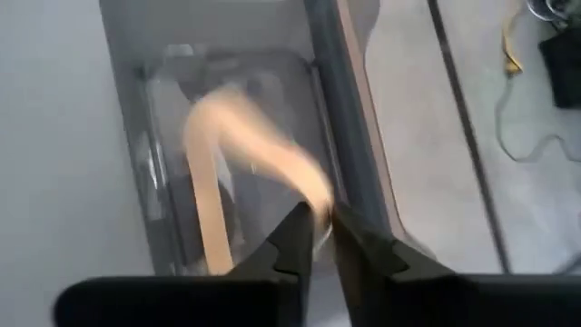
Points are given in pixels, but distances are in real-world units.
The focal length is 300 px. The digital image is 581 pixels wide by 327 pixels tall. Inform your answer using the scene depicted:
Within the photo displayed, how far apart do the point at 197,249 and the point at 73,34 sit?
15.5 cm

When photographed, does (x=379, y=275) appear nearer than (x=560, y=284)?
No

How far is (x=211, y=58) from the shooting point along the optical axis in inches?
8.21

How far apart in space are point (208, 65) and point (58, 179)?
0.115 m

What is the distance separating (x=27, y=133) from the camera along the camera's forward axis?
0.166m

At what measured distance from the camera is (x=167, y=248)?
187mm

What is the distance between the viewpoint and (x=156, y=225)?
18.6 centimetres

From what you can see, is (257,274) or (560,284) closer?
(560,284)

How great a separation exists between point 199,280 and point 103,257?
17.6 cm

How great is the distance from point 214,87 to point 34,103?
0.340ft

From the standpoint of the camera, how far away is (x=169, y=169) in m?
0.192

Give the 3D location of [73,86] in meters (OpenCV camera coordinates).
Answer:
(-0.136, -0.047, 0.178)

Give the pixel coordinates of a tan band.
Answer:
(207, 182)

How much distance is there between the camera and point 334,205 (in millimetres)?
104

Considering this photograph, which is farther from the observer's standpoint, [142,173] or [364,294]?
[142,173]

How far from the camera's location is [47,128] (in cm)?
17.0

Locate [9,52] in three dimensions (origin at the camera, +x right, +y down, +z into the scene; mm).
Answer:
(-164, -64, 168)

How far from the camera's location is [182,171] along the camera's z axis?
0.193 m
